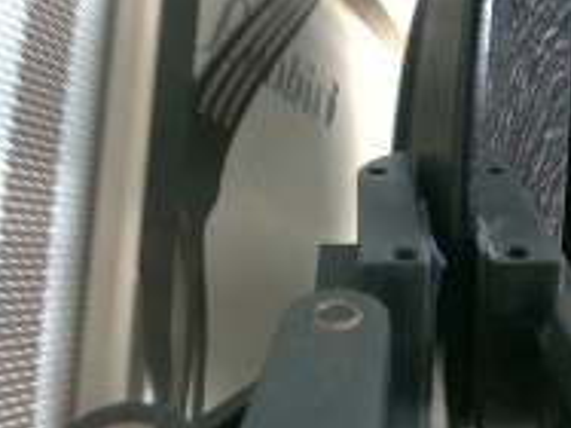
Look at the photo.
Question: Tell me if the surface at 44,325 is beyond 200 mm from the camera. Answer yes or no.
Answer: No

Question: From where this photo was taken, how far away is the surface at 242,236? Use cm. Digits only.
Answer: 19

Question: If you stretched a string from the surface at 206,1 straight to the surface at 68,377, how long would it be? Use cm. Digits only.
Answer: 9

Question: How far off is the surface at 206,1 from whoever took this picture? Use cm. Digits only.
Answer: 17

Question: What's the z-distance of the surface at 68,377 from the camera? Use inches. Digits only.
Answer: 5

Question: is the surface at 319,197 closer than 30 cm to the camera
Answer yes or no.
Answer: Yes

